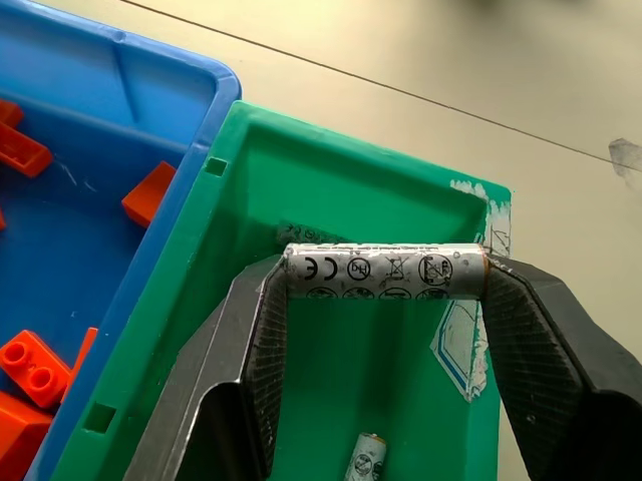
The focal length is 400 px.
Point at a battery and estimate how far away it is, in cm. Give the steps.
Location: (385, 273)
Opposite edges: (384, 245), (384, 298)
Size in the image = 298 - 245 = 53 px
Real size ≈ 1.3 cm
Distance from the camera = focal length · real size / size in the image = 400 · 1.3 / 53 = 9.8 cm
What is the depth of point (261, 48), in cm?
27.2
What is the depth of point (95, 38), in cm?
16.4
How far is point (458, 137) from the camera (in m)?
0.280
